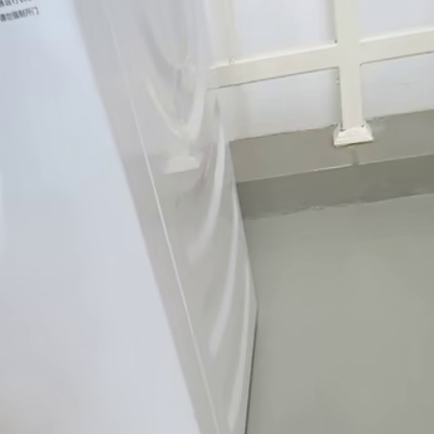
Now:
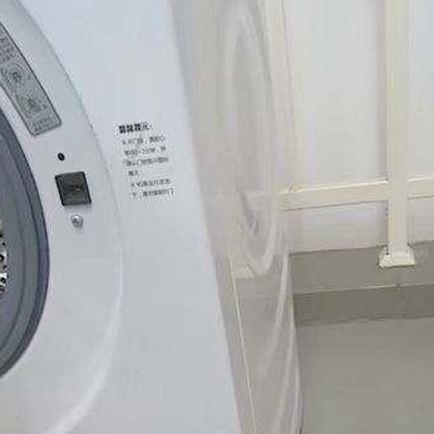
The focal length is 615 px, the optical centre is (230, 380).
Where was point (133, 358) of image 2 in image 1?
[27, 245]
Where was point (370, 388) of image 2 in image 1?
[330, 279]
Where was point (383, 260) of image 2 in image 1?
[337, 138]
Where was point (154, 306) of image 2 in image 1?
[41, 175]
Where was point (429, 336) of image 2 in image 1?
[391, 220]
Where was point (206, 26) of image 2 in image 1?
out of view
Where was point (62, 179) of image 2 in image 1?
out of view
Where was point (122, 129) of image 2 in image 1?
out of view
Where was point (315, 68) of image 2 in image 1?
out of view
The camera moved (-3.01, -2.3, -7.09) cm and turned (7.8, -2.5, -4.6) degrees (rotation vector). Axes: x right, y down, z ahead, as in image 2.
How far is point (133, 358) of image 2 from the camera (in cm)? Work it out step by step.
Match in image 1: (27, 245)
Lens distortion: small
Corrected for the turn = (27, 245) rotated by (-7.8, 2.5, 4.6) degrees = (68, 318)
Parallax in x = 68 - 133 = -65 px
Pixels from centre = 68 - 230 = -162 px
Depth = (focal length * move right - pixels from centre * move ahead) / parallax = (615 * (-3.01) - (-162) * (-7.09)) / (-65) = (-1851.15 - 1148.58) / (-65) = -2999.73 / (-65) = 46.1 cm
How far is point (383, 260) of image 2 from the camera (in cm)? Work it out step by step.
Match in image 1: (337, 138)
Lens distortion: small
Corrected for the turn = (337, 138) rotated by (-7.8, 2.5, 4.6) degrees = (375, 238)
Parallax in y = 238 - 260 = -22 px
Pixels from centre = 238 - 380 = -142 px
Depth = (focal length * move down - pixels from centre * move ahead) / parallax = (615 * (-2.3) - (-142) * (-7.09)) / (-22) = (-1414.5 - 1006.78) / (-22) = -2421.28 / (-22) = 110.1 cm
